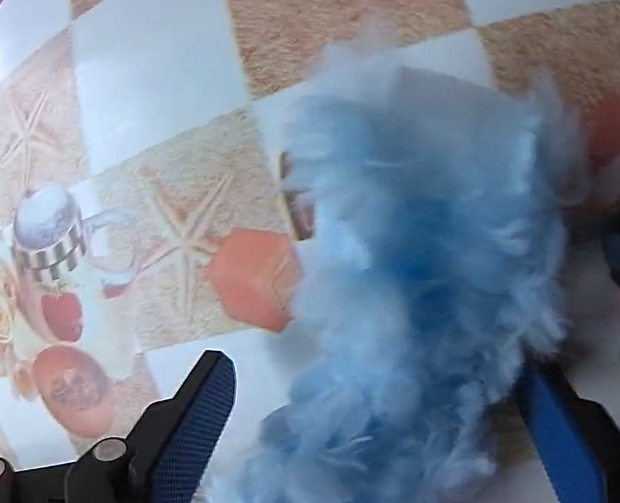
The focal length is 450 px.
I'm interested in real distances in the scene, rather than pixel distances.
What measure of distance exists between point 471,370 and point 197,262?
0.09 meters

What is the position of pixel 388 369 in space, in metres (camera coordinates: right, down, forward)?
(0.015, 0.024, 0.088)

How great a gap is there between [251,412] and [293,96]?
9.7 cm

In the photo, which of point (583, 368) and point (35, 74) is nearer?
point (583, 368)

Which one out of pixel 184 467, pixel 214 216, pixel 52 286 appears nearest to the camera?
pixel 184 467

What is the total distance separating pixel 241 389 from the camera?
5.46 inches

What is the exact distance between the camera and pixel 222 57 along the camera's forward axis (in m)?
0.12

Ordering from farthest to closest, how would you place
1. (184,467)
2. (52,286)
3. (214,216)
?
(52,286)
(214,216)
(184,467)

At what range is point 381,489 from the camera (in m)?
0.09

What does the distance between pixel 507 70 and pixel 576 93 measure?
20 mm

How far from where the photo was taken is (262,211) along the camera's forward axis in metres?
0.13

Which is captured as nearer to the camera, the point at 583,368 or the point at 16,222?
the point at 583,368

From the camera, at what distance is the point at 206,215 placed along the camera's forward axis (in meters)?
0.13

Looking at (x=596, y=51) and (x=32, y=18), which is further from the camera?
(x=32, y=18)

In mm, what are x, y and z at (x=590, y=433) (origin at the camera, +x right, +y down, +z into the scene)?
(53, 36, 70)

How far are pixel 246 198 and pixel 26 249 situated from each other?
0.348 feet

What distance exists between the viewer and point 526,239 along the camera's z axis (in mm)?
84

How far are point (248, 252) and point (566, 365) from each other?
9.6 centimetres

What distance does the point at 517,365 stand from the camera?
0.295 feet

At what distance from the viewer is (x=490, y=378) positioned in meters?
0.09

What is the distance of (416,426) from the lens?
9.1cm

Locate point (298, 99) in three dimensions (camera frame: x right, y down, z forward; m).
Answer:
(-0.004, -0.041, 0.118)

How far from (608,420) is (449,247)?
0.05 meters
